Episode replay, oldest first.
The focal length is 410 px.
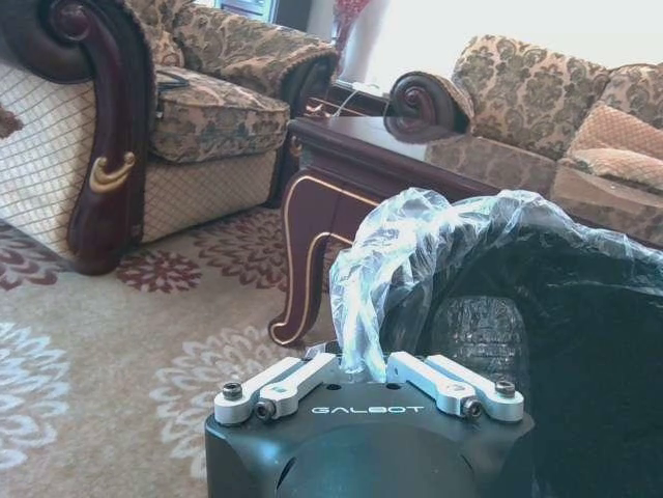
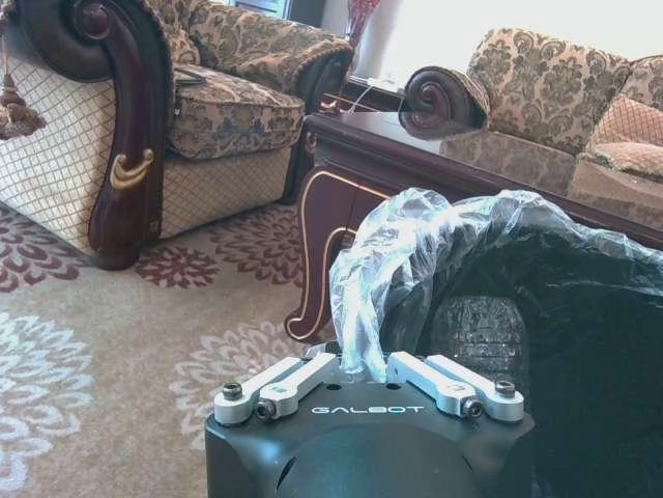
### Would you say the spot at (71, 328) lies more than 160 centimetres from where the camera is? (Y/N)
N

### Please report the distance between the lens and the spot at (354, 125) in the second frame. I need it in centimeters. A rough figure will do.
That's 74 centimetres.

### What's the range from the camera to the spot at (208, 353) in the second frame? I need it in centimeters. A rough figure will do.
Roughly 86 centimetres.

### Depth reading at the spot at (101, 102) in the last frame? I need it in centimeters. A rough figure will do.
Somewhere near 84 centimetres.

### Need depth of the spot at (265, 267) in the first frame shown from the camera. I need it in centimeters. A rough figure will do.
The depth is 126 centimetres.

